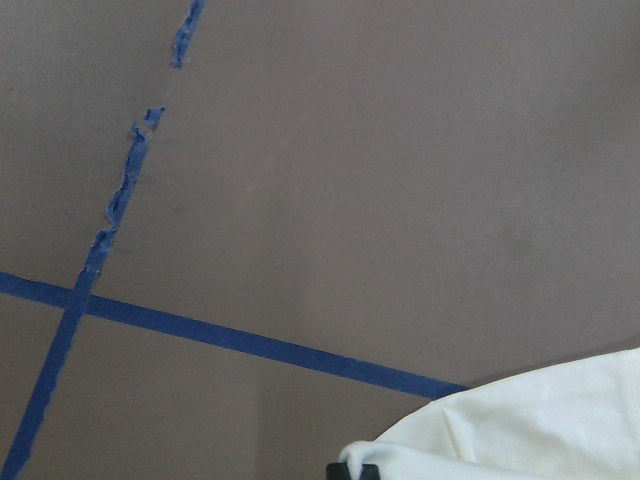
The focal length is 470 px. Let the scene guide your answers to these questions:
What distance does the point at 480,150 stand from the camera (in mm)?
277

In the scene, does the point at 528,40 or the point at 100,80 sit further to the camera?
the point at 528,40

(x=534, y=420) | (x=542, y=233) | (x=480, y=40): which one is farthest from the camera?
(x=480, y=40)

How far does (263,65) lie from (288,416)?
199mm

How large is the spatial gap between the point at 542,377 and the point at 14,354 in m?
0.26

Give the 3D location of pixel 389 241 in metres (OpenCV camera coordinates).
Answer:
(0.038, -0.001, 0.256)

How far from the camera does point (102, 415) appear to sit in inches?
8.65

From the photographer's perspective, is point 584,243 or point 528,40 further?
point 528,40

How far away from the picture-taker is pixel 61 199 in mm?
246

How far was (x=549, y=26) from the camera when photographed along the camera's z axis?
30.6 centimetres

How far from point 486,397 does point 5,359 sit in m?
0.24

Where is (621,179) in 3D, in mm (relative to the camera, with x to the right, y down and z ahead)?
(182, -38, 280)

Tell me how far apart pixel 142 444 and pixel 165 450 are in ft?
0.04

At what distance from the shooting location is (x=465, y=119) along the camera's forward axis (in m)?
0.28

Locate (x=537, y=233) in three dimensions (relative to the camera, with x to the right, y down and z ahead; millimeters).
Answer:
(124, -5, 265)

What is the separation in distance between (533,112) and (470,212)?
81mm

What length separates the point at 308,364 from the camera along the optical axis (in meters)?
0.23

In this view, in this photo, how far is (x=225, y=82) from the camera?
0.896 feet

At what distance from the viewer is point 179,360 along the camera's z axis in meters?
0.23

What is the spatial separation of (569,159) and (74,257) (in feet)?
0.94

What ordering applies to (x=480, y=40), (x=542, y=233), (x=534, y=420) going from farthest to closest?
(x=480, y=40), (x=542, y=233), (x=534, y=420)

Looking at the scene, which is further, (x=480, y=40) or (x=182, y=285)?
(x=480, y=40)

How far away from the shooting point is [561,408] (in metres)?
0.24
